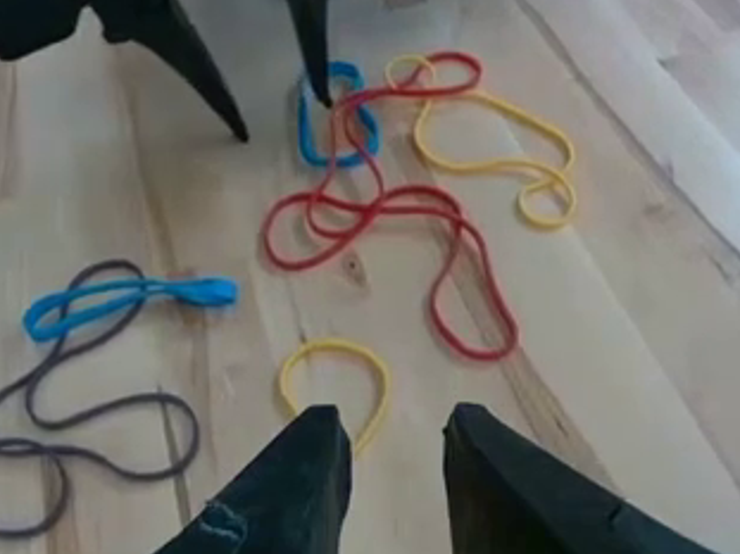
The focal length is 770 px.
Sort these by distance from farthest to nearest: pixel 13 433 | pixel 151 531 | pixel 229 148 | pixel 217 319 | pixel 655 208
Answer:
pixel 229 148 → pixel 655 208 → pixel 217 319 → pixel 13 433 → pixel 151 531

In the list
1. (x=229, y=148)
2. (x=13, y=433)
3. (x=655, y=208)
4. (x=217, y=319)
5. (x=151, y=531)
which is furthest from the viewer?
(x=229, y=148)

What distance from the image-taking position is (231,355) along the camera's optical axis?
285 mm

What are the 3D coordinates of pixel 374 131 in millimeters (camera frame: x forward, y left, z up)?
(359, -2, 66)

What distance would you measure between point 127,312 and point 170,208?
56mm

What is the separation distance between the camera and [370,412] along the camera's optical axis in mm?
269

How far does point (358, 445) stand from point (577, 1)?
28.4 centimetres

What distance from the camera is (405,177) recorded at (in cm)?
34.1

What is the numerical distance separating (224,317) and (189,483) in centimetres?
6.9

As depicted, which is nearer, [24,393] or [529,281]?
[24,393]

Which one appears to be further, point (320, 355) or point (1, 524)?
point (320, 355)

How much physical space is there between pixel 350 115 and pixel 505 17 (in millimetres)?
110

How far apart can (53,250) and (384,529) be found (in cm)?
18.0

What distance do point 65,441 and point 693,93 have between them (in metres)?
0.32

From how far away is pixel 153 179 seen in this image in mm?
343

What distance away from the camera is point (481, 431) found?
95 millimetres

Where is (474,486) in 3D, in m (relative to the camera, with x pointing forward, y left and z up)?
(0.089, -0.012, -0.024)

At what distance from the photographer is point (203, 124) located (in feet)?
1.20

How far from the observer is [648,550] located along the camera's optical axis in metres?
0.07

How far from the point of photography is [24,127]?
14.45 inches

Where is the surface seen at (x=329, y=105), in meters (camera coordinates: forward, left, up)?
(0.358, 0.019, 0.078)

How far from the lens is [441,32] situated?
407 mm
